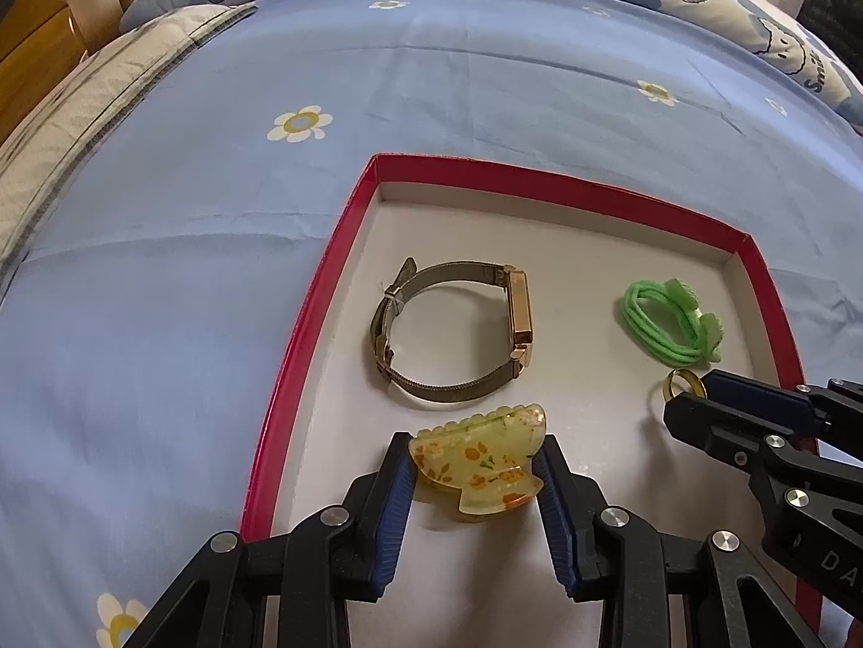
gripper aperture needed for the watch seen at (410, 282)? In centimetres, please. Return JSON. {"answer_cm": 6}
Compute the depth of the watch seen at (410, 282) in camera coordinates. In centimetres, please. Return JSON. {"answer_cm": 15}
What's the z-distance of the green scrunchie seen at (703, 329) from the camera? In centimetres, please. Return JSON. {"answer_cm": 15}
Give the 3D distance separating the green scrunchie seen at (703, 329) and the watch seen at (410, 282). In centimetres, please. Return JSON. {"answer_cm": 13}
